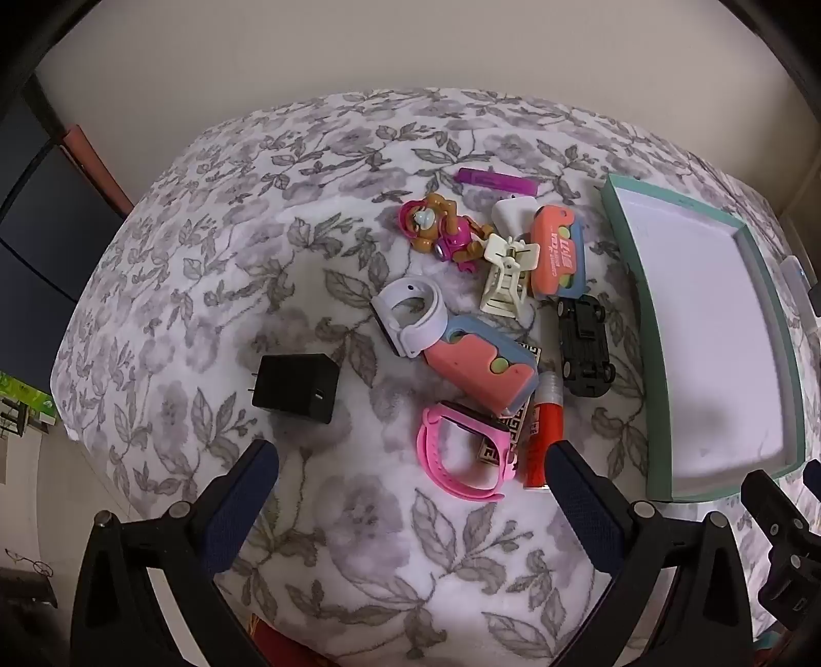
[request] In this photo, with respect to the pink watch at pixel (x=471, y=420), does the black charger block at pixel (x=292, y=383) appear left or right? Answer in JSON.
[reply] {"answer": "left"}
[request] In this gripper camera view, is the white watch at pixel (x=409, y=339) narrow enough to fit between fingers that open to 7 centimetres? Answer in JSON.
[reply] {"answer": true}
